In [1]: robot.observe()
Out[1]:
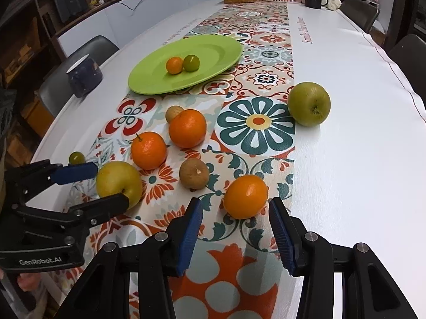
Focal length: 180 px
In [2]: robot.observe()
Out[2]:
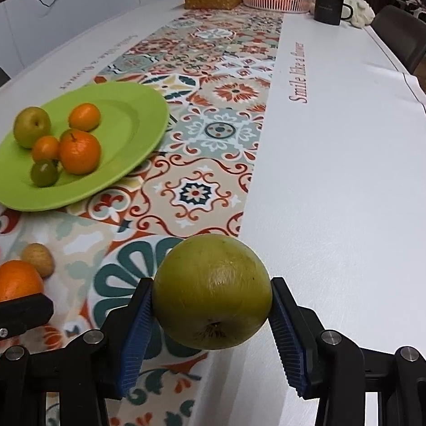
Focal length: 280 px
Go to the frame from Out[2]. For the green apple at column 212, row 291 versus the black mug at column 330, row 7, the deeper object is the black mug.
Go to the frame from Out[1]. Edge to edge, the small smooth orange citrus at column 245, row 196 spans 3.8 centimeters.
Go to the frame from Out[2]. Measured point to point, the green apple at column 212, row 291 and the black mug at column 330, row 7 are 85.2 centimeters apart.
